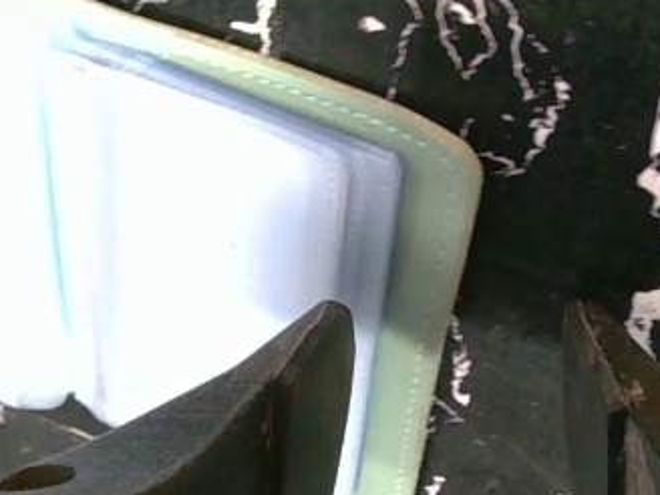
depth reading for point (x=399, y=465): 7.4 inches
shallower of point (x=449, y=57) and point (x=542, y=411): point (x=449, y=57)
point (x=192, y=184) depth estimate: 6.6 inches
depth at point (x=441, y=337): 6.4 inches
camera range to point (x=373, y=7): 5.3 inches
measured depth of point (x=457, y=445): 7.1 inches
